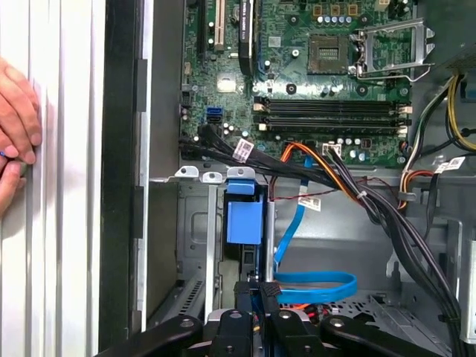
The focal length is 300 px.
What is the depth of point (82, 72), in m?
0.357
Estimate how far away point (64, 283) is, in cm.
36.3
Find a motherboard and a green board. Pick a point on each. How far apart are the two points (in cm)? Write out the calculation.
Motherboard: pixel (280, 72), depth ≈ 32.1 cm
Green board: pixel (216, 82), depth ≈ 32.6 cm
Offset across the image ≈ 7.1 cm
Depth offset = 32.6 - 32.1 = 0.5 cm
Straight-line distance = √(offset across the image² + depth offset²) = √(7.1² + 0.5²) = 7.1 cm
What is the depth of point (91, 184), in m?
0.359
